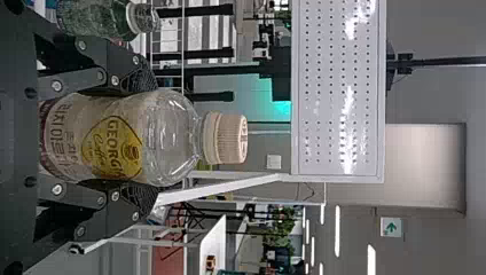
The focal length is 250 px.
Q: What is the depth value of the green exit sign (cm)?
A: 286.0cm
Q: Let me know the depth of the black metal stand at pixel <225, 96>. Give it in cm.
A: 177.6cm
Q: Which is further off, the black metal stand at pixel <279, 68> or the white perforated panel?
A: the black metal stand
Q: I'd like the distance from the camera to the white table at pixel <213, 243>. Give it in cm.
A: 158.0cm
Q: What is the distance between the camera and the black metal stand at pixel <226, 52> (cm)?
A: 177.0cm
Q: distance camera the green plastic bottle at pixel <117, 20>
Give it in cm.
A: 34.6cm
